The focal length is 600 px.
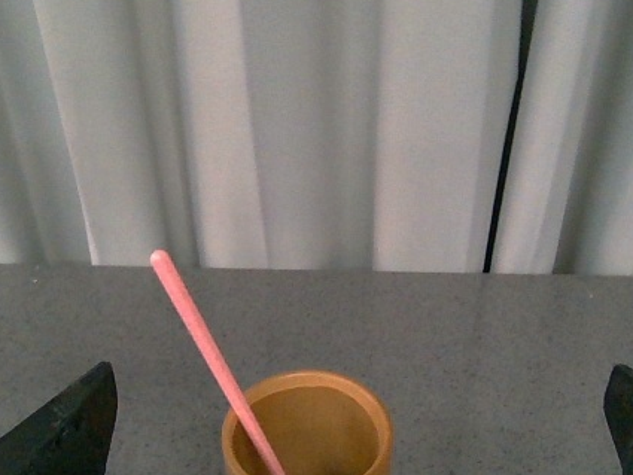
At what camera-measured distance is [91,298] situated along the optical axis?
59.8 centimetres

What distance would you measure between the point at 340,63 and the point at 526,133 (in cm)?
18.9

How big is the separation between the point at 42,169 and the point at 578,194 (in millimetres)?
587

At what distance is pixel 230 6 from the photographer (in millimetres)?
499

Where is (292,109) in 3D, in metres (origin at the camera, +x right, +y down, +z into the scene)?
(-0.023, -0.120, 0.559)

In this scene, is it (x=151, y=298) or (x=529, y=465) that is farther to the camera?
(x=151, y=298)

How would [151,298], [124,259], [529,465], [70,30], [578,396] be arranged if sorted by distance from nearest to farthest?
[529,465] < [578,396] < [70,30] < [151,298] < [124,259]

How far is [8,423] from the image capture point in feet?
1.476

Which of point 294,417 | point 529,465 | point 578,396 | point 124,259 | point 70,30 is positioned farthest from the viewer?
point 124,259

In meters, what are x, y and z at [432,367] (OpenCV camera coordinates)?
(0.099, 0.111, 0.507)

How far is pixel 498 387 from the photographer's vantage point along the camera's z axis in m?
0.485

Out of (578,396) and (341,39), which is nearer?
(578,396)

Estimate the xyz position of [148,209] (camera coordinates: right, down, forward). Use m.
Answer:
(-0.180, -0.030, 0.630)

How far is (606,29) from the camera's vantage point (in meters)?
0.538

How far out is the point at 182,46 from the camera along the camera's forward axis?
0.543 m

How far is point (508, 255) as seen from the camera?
2.089 ft

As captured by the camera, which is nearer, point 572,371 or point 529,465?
point 529,465

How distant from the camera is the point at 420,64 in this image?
0.530 metres

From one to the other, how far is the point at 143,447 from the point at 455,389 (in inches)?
9.75

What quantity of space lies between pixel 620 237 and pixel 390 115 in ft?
0.929

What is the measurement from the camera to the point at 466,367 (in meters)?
0.508

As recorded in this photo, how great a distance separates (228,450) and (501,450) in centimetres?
24.6

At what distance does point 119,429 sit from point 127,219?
0.833 ft
